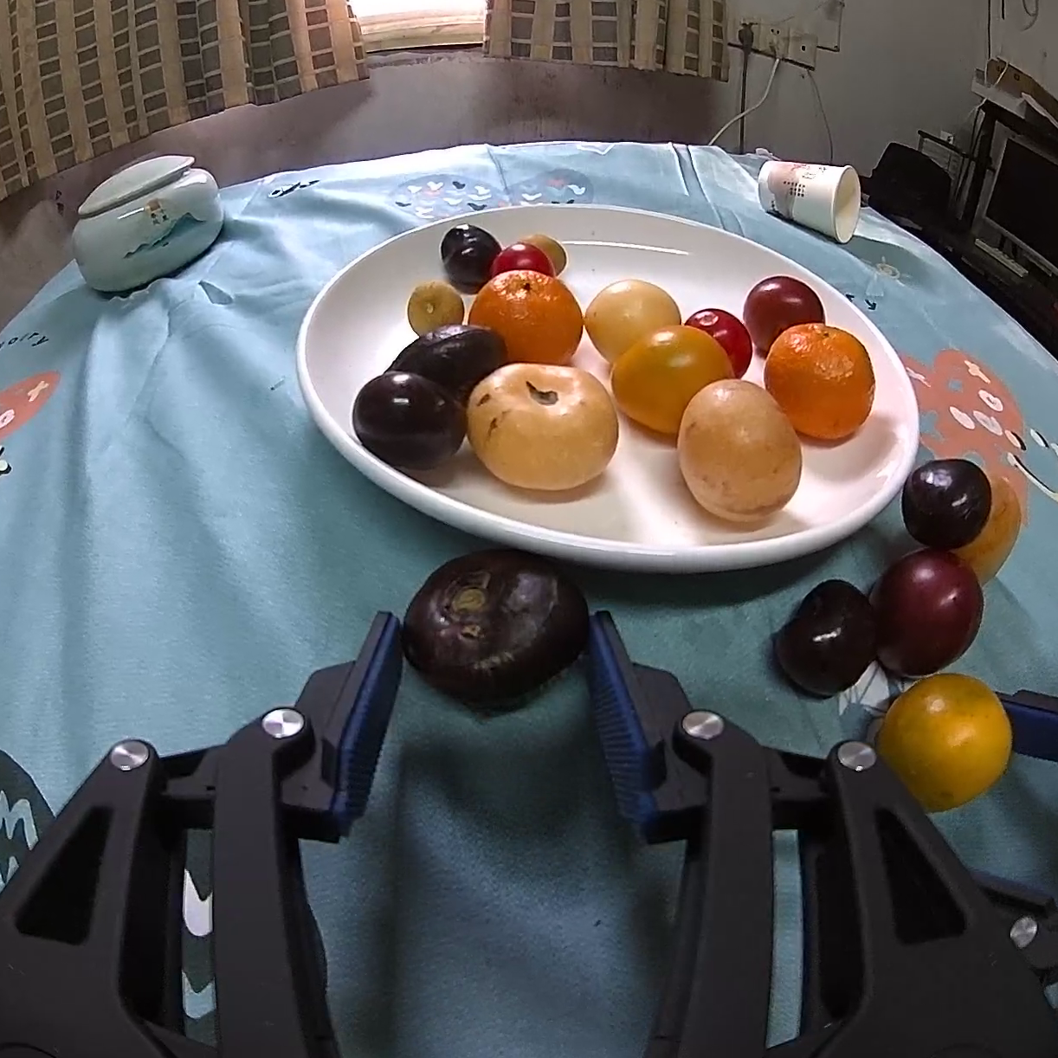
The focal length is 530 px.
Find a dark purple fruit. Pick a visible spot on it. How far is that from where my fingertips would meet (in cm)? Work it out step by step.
Where the fingertips would meet: at (489, 624), depth ≈ 13.1 cm
Dark purple fruit: at (406, 420), depth ≈ 14.2 cm
Ahead = object depth − fingertip depth = 14.2 − 13.1 = 1.1 cm
Right of the fingertips ≈ -2.2 cm
Down from the fingertips ≈ -5.3 cm
Total distance = √(ahead² + right² + down²) = √(1.1² + (-2.2)² + (-5.3)²) = 5.8 cm
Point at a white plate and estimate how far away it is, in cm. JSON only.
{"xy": [637, 518], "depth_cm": 15.8}
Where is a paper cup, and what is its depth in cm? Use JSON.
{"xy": [820, 197], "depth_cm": 33.1}
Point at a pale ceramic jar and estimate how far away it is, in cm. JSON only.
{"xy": [146, 221], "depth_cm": 29.6}
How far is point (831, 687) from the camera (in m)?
0.114
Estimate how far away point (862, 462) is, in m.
0.159
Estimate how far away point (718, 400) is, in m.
0.135
